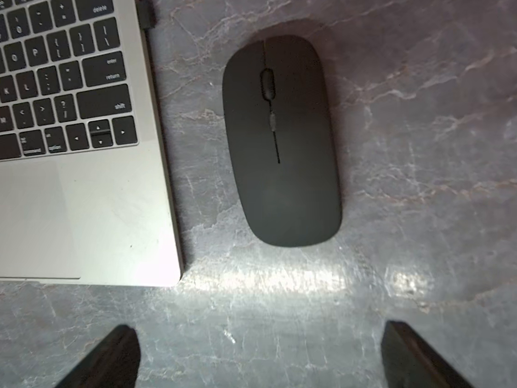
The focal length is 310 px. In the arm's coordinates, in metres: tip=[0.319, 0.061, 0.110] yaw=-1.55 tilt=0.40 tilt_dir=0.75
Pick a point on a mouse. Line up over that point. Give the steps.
Mouse: pixel (281, 140)
Going straight down, the gripper lands at: (300, 232)
Gap right in the picture ≈ -0.011 m
Gap up in the picture ≈ 0.050 m
Picture right, in the arm's axes = (cos(yaw), sin(yaw)) = (cos(-1.55), sin(-1.55)) = (0.021, -1.000)
Picture up, in the arm's axes = (-sin(yaw), cos(yaw)) = (1.000, 0.021)
Move = gap right * picture right + gap up * picture up = -0.011 * (0.021, -1.000) + 0.050 * (1.000, 0.021) = (0.050, 0.012) m
Goal = tip + move = (0.319, 0.061) + (0.050, 0.012) = (0.369, 0.073) m
Distance to move = sqrt(0.050^2 + 0.012^2) = 0.051 m
Lined up already (within 0.02 m)? 0.051 >= 0.02, so no
